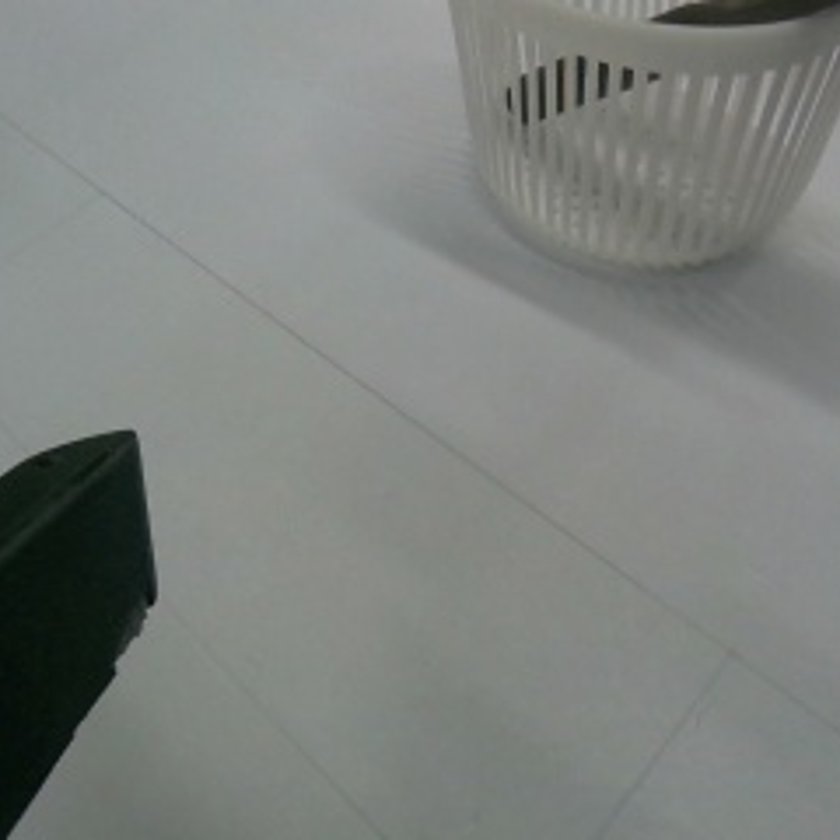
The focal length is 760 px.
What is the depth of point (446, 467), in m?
0.238
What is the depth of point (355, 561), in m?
0.224
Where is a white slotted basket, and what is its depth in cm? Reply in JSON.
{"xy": [652, 124], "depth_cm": 21.7}
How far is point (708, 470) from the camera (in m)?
0.228
